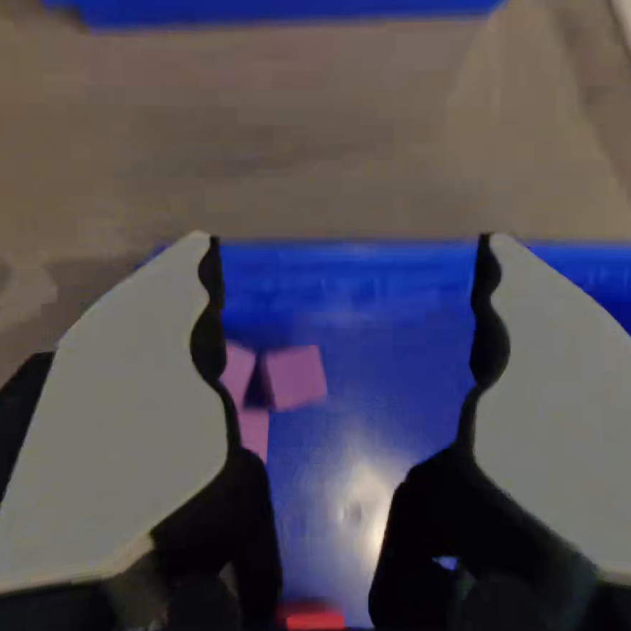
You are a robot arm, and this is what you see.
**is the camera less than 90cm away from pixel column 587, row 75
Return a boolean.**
True

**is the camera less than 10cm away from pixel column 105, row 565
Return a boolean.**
True

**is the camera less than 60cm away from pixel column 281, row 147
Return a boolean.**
True

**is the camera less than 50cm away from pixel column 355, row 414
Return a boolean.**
True

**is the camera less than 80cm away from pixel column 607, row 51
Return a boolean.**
True

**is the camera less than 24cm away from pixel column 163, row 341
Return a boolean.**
True

